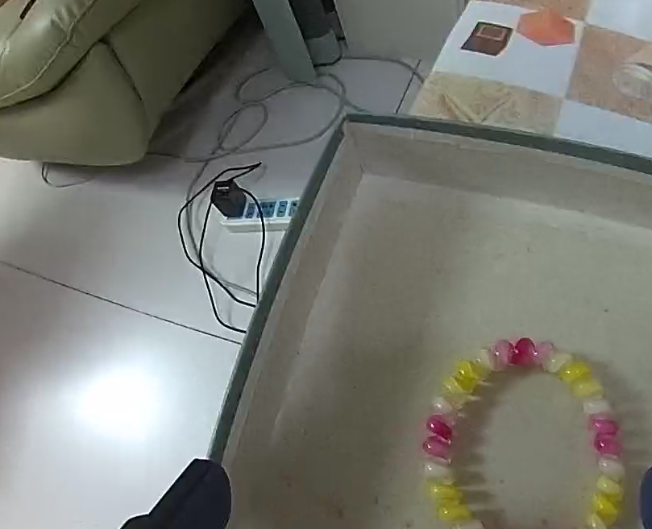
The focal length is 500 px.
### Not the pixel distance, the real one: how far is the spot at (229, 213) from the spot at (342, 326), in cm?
77.2 centimeters

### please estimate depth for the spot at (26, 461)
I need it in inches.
35.6 inches

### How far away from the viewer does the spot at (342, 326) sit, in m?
0.178 meters

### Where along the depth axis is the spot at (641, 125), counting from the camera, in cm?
18.2 centimeters

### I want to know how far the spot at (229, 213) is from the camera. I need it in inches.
36.1 inches

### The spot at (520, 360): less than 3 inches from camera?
no

